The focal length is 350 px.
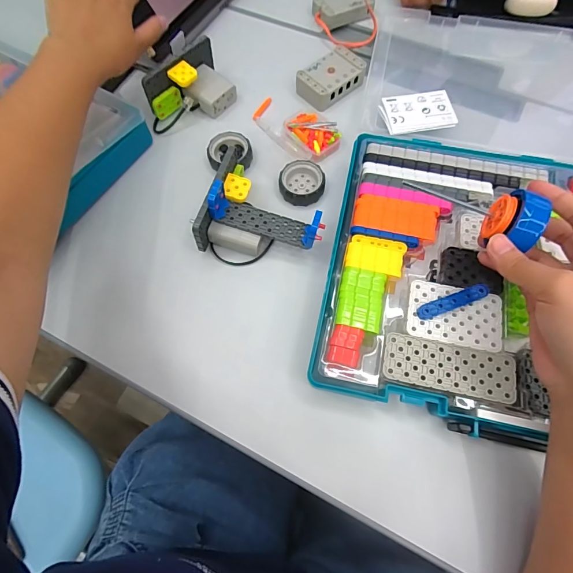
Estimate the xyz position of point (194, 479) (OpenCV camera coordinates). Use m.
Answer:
(-0.110, 0.233, 0.428)

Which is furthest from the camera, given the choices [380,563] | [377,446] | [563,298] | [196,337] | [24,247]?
[380,563]

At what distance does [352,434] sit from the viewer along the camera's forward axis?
0.301 m

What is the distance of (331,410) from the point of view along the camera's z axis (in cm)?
30.9

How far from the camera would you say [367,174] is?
34.6cm

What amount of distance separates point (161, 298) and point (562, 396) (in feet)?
1.071

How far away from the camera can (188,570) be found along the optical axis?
195mm

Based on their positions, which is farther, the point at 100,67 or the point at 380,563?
the point at 380,563

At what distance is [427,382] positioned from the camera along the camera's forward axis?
0.277 metres

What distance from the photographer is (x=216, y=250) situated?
0.361m

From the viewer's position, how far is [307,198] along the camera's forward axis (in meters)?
0.369

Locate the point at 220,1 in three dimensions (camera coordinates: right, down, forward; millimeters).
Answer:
(-88, -381, 474)

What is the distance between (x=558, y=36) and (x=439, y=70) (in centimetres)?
16.7

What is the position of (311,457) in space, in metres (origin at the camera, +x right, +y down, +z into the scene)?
(0.021, 0.144, 0.299)

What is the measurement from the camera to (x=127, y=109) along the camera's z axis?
371 mm

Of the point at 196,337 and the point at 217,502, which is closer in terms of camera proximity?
the point at 196,337

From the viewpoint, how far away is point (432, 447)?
294 millimetres

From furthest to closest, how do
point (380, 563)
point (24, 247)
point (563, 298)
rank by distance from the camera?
point (380, 563)
point (24, 247)
point (563, 298)

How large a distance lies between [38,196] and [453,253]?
13.11 inches

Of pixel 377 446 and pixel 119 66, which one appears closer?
pixel 377 446

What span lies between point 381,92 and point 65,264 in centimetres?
40.1

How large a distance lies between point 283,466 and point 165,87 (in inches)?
16.00

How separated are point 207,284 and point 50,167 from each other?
15.5 cm
